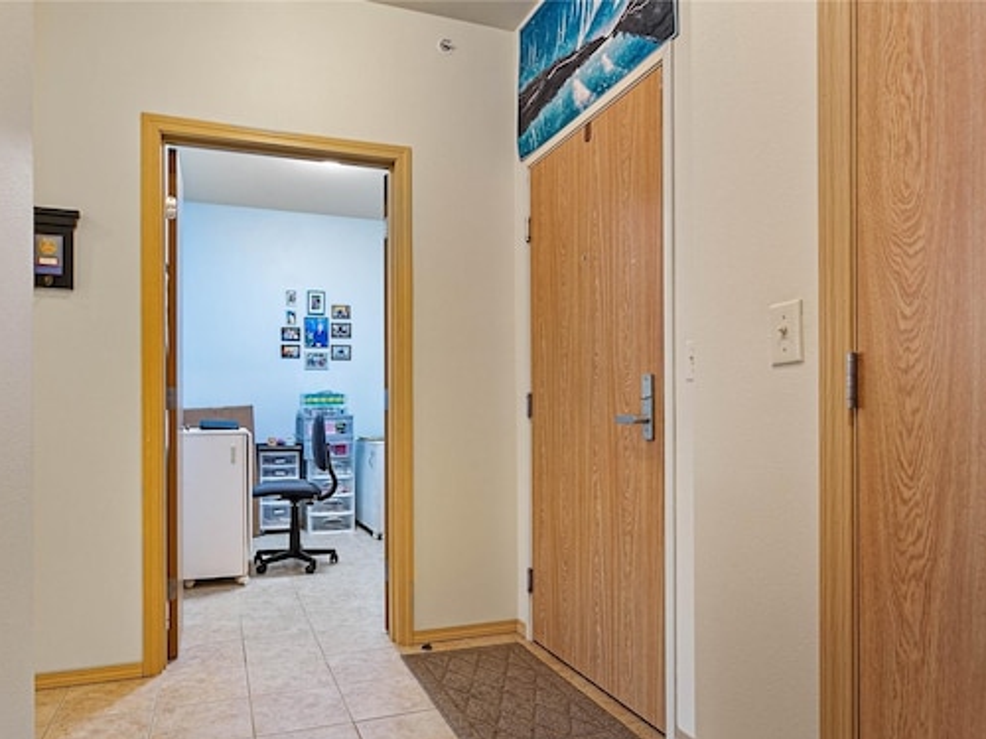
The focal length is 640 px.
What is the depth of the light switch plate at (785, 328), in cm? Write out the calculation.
Endpoints: (786, 301), (788, 365)
Real size ~ 11.5 cm
Size in the image = sqrt((788 - 786)**2 + (365 - 301)**2) = 64 px
Distance from the camera = focal length * real size / size in the image = 640 * 11.5 / 64 = 115.0 cm
